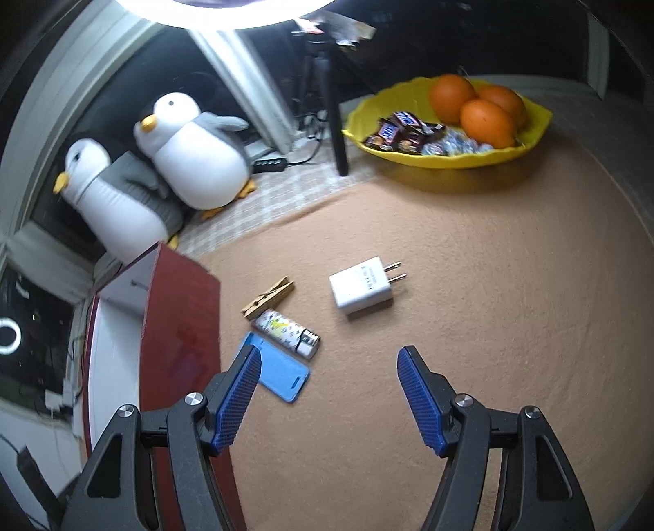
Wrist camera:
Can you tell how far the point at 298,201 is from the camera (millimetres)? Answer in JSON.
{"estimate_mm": 315}
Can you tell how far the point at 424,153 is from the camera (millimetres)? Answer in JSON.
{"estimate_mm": 256}
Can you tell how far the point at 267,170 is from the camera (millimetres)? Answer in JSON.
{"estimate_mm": 372}
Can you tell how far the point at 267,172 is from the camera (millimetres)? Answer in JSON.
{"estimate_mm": 375}
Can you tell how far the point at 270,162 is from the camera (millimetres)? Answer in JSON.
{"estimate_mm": 364}
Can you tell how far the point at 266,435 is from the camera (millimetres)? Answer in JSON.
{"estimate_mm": 204}
